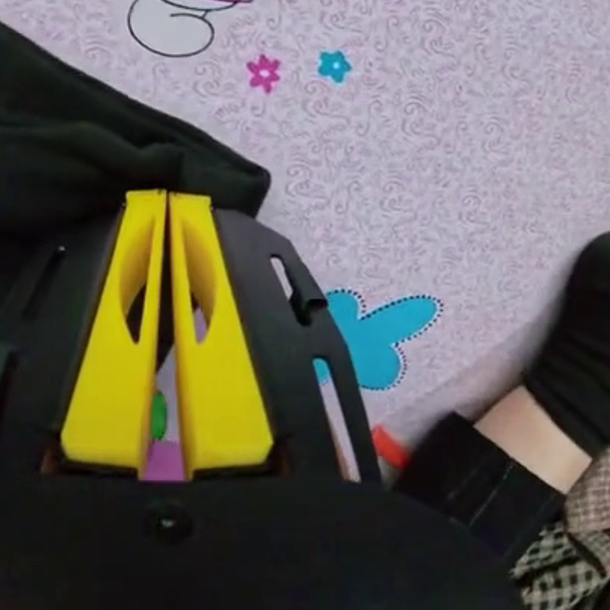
Guess how far point (332, 203) is from the lens. Round it. Reply in plain English. Looking through the camera, point (332, 203) is about 8 inches away.
What distance is point (313, 255) from the camera at? Round it. Reply in plain English. The camera sees point (313, 255) at a depth of 8 inches.
Give the depth of point (429, 468) relative to the camera. Round it. Reply in plain English. Point (429, 468) lies at roughly 11 inches from the camera.
Check if point (187, 62) is closer to camera than point (505, 375). Yes or no? Yes.
